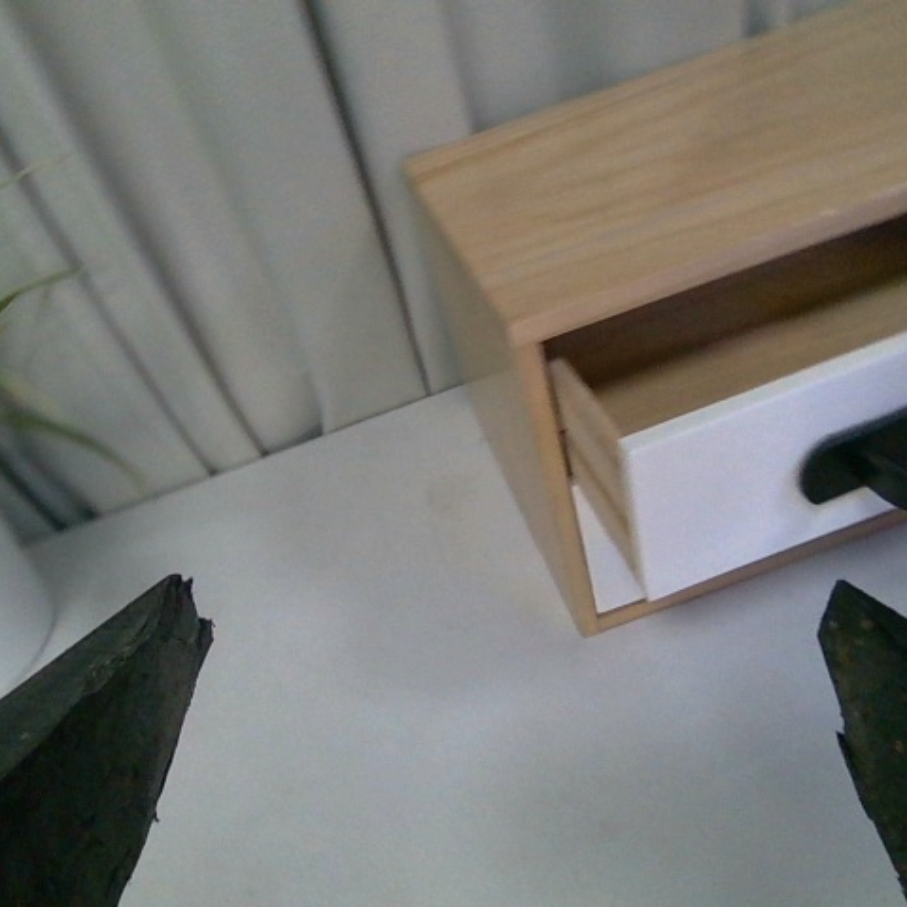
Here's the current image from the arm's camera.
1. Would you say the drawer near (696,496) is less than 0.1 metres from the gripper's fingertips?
no
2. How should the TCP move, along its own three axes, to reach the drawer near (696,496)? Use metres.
0.082 metres to the right, 0.072 metres down, 0.139 metres forward
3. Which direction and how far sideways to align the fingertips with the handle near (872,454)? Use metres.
0.143 metres to the right
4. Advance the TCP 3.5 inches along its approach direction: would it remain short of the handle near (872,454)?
yes
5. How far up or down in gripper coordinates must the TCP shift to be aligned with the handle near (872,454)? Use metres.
0.059 metres down
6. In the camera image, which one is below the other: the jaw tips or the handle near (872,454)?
the jaw tips
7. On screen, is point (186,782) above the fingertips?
no
